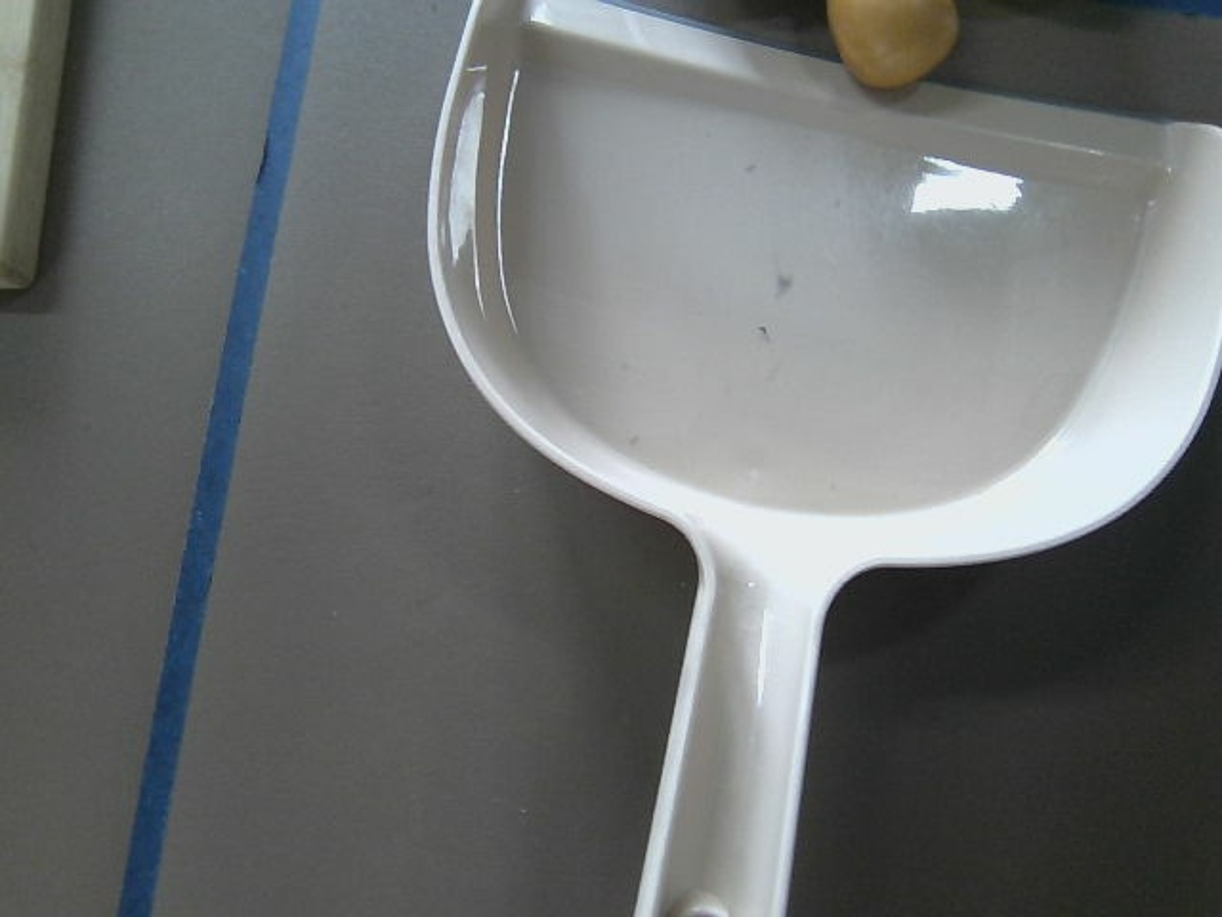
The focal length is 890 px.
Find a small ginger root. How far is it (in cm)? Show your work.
Position in the image: (888, 39)
Opposite edges: (837, 44), (953, 44)
Size in pixels = 953 - 837 = 116 px
True size: about 3.6 cm
Distance = focal length * true size / size in pixels = 890 * 3.6 / 116 = 27.6 cm
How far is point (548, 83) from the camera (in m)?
0.287
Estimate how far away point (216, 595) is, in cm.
27.1
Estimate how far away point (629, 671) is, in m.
0.268
